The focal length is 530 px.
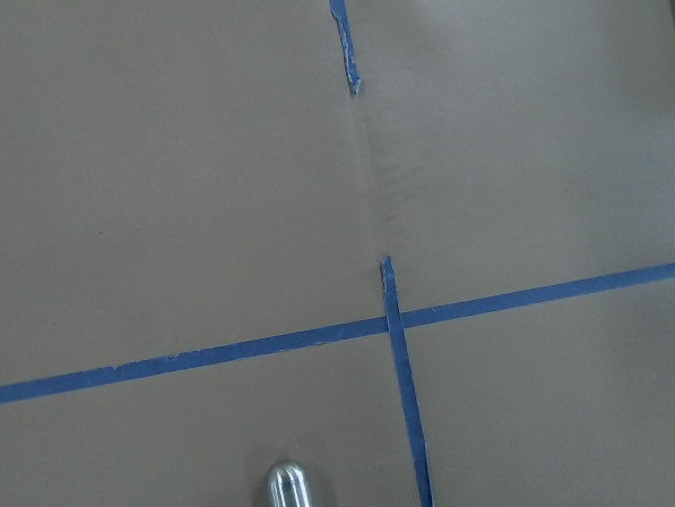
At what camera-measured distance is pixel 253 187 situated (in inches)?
12.68

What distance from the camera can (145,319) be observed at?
303 mm

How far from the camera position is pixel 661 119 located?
1.220ft

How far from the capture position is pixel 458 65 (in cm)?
35.3

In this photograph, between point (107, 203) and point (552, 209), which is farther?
point (552, 209)

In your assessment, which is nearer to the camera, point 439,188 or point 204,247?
point 204,247

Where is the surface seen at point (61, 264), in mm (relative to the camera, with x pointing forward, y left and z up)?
(300, 158, -6)

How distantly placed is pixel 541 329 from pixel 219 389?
205 mm

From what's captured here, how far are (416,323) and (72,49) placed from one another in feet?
0.874

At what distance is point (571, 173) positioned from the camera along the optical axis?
14.01 inches

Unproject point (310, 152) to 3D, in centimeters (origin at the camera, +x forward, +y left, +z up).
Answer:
(33.0, 1.7, 6.3)

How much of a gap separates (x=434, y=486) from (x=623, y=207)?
0.222m

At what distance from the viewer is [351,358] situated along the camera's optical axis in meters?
0.319

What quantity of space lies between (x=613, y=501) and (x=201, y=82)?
1.212ft

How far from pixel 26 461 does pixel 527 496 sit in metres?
0.294

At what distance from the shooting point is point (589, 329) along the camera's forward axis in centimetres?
34.4

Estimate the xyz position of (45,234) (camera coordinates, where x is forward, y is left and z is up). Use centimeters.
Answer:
(30.0, 16.8, 1.1)

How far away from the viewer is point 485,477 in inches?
12.69

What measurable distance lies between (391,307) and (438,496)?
117 mm

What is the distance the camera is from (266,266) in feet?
1.041

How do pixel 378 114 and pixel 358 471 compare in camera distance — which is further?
pixel 378 114
